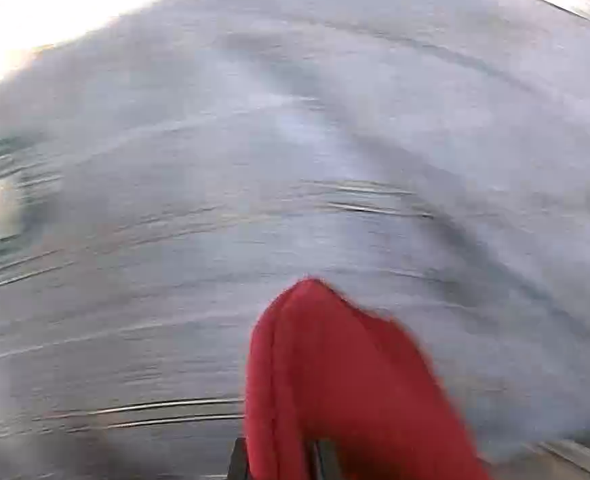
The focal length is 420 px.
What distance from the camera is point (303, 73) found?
13.28 inches

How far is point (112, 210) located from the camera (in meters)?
0.358

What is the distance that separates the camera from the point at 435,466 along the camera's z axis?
12.6 cm

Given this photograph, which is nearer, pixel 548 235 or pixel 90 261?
pixel 548 235

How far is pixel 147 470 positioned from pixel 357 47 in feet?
1.521

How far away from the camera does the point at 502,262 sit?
31.6 cm

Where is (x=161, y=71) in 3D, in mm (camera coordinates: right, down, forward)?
(-120, -163, 352)

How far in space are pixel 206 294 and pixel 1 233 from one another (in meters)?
0.248

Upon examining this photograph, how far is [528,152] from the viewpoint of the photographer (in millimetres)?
313

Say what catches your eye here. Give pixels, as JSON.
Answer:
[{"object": "soft dark-red knit garment", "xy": [339, 365]}]

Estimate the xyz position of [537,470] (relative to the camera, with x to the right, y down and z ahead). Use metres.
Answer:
(0.222, 0.189, 0.279)

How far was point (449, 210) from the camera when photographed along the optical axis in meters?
0.324

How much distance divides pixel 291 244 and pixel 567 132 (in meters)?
0.273

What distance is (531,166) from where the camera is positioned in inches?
12.33

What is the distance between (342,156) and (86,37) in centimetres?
29.4

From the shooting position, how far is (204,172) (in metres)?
0.350
